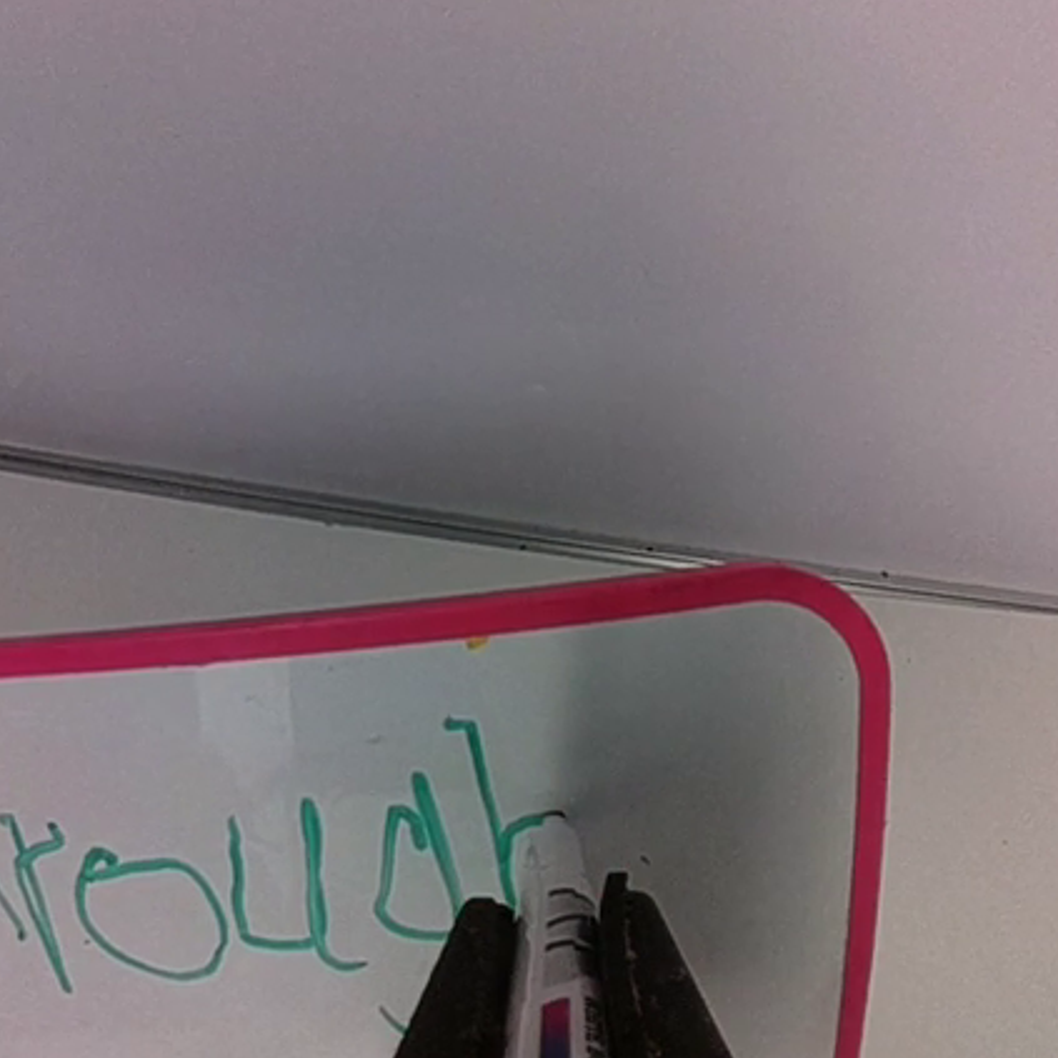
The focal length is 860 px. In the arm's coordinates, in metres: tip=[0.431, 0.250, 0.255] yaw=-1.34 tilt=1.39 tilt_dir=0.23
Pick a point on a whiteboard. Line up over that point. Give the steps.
Whiteboard: pixel (233, 824)
Going straight down, the gripper lands at: (571, 932)
Offset right in the picture ≈ -0.056 m
Offset up in the picture ≈ 0.029 m
Picture right, in the arm's axes = (cos(yaw), sin(yaw)) = (cos(-1.34), sin(-1.34)) = (0.229, -0.973)
Picture up, in the arm's axes = (-sin(yaw), cos(yaw)) = (0.973, 0.229)
Move = offset right × picture right + offset up × picture up = -0.056 × (0.229, -0.973) + 0.029 × (0.973, 0.229) = (0.015, 0.061) m
Target = tip + move = (0.431, 0.250) + (0.015, 0.061) = (0.446, 0.311) m
Distance to move = √(0.015² + 0.061²) = 0.063 m
Lined up to begin with (within 0.02 m)? 0.063 ≥ 0.02, so no
